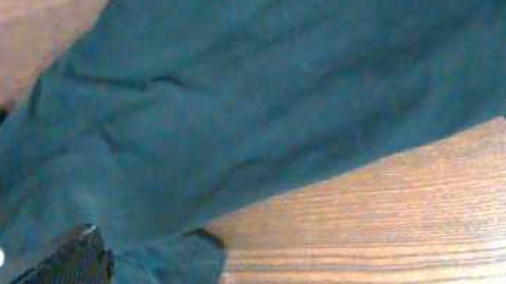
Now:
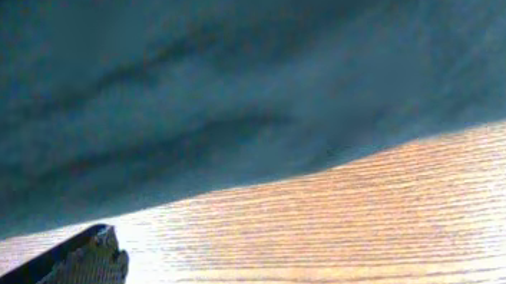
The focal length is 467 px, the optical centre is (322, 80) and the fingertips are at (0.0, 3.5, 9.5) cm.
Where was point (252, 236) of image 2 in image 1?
[325, 224]
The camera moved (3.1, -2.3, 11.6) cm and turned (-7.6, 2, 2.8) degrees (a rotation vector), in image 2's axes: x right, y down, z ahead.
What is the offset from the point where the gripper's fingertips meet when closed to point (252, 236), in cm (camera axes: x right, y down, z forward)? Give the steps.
Same point in image 1: (325, 224)
Lens distortion: small
Without the rotation = (325, 224) rotated by (7.6, -2, -2.8) degrees = (314, 159)
Shift in y = 159 − 236 = -77 px
Pixels from centre = 159 − 80 = 79 px
Depth = (focal length × move down − pixels from centre × move ahead) / shift = (467 × (-2.3) − 79 × 11.6) / (-77) = (-1074.1 − 916.4) / (-77) = -1990.5 / (-77) = 25.9 cm
Right of the camera = (x − centre x) × depth / focal length = (252 − 322) × 25.9 / 467 = -3.9 cm
Down from the camera = (y − centre y) × depth / focal length = (236 − 80) × 25.9 / 467 = 8.7 cm
Offset = (right, down, depth) − fingertips = (-3.9, 8.7, 25.9) − (0.0, 3.5, 9.5) = (-3.9, 5.2, 16.4) cm
Between the fingers? no
